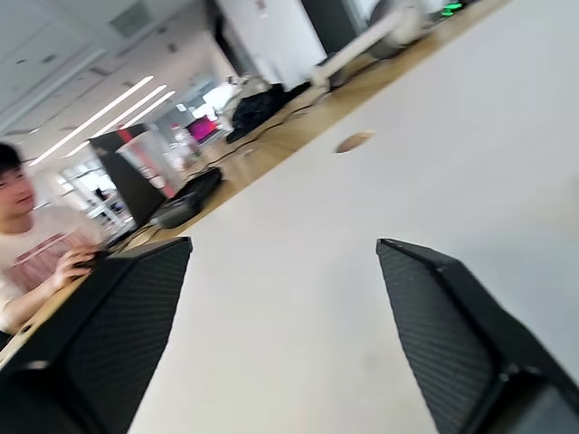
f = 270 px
Under 150 mm from the camera, the spot at pixel column 562, row 326? Return a boolean.
true
Tell me how far into the scene the spot at pixel column 402, row 419 sits, measured from the camera. (in millimetres) Reply in plain English.
I'd estimate 97 mm.
Find the depth of the spot at pixel column 365, row 362. (in millimetres) Reply in plain English.
The camera is 120 mm from the spot at pixel column 365, row 362.
Could you work out the distance between the spot at pixel column 368, row 36 and the spot at pixel column 383, row 44? (in millimetres) Reply in plain English.
I get 35 mm.
What's the spatial distance between the spot at pixel column 156, row 281 and the spot at pixel column 562, row 326? (in millimetres) Reply in plain English.
Just about 132 mm.
